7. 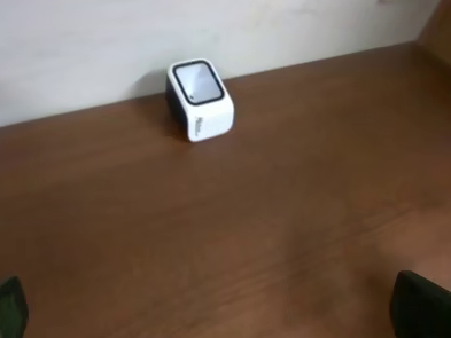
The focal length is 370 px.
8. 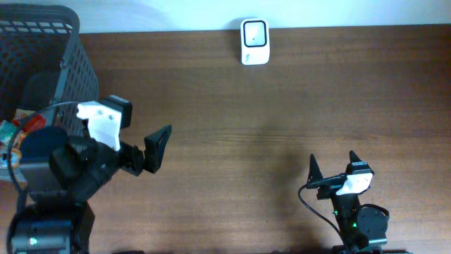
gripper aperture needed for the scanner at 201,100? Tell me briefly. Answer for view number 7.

10.5 cm

